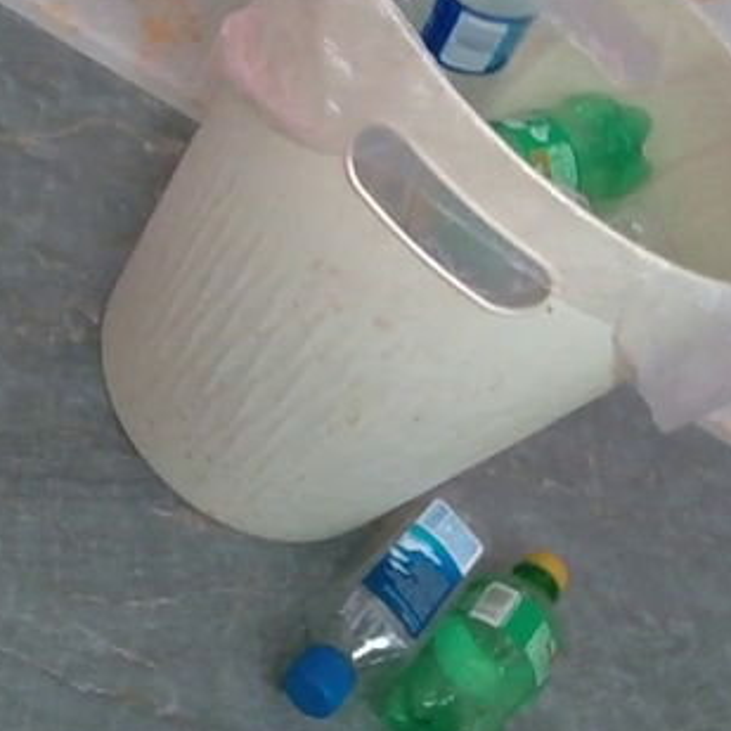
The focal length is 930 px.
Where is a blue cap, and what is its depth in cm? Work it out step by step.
Location: (320, 680)
Endpoints: (296, 705), (346, 655)
Span in pixels = √((346 - 296)² + (705 - 655)²) = 71 px
Real span ≈ 3.5 cm
Distance = focal length · real span / span in pixels = 930 · 3.5 / 71 = 45.8 cm
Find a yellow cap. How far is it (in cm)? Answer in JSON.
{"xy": [547, 561], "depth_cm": 57.3}
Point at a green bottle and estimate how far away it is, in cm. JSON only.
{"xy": [583, 143], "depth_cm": 46.1}
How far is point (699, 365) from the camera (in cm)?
35.7
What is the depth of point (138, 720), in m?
0.442
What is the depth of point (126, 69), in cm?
70.4
